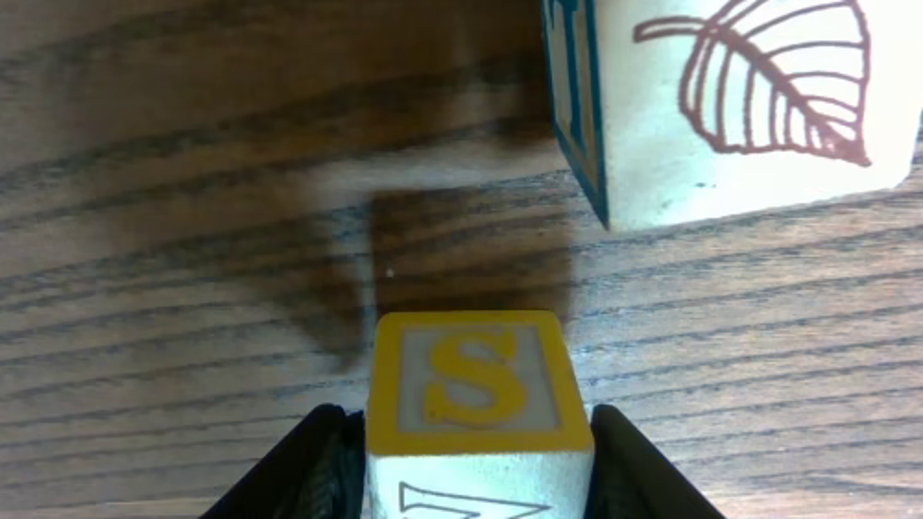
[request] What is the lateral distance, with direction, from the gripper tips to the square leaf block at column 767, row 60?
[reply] Compared with the fingertips, the square leaf block at column 767, row 60 sits off to the side by 1.1 inches right.
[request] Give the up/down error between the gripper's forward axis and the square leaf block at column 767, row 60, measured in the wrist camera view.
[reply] Viewed through the wrist-mounted camera, the square leaf block at column 767, row 60 is displaced vertically from the gripper's boresight by 2.4 inches up.
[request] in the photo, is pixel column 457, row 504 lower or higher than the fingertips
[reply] Pixel column 457, row 504 is lower in the photo.
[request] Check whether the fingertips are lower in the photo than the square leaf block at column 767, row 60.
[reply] Yes.
